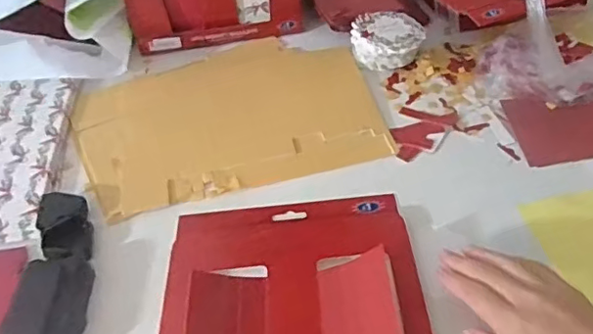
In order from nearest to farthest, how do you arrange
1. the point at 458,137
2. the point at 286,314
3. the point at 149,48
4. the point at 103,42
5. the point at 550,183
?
the point at 286,314
the point at 550,183
the point at 458,137
the point at 103,42
the point at 149,48

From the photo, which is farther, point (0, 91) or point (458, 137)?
point (0, 91)

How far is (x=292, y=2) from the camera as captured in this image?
67.5 cm

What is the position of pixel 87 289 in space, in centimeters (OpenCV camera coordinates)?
(-16.1, 9.4, 47.0)

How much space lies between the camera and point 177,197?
53.2 centimetres

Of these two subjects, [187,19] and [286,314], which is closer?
[286,314]

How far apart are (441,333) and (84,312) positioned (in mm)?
272

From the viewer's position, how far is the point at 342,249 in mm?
468

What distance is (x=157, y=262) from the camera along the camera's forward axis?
1.607 feet

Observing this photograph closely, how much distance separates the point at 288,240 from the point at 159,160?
16.2cm

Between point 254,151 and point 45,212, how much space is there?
18.8 centimetres

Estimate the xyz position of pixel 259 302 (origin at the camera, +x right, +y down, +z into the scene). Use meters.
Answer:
(-0.026, 0.101, 0.438)

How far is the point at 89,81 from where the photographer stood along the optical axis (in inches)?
25.70

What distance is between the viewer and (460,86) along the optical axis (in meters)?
0.614

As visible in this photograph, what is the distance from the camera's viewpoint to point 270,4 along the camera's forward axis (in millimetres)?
674

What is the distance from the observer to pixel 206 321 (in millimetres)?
420

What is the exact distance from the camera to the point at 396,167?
21.11 inches

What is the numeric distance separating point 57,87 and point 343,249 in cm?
38.4

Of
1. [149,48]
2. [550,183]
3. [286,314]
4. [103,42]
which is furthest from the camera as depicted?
[149,48]

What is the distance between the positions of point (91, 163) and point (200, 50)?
0.680ft

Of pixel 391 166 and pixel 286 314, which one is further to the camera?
pixel 391 166

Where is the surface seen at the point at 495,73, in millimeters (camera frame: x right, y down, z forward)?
(227, -105, 604)

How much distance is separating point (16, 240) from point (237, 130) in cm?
21.2
